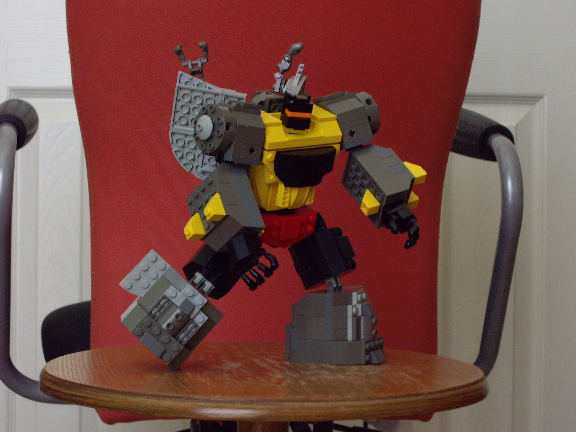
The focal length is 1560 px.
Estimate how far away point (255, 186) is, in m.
0.979
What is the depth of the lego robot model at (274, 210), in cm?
104.0
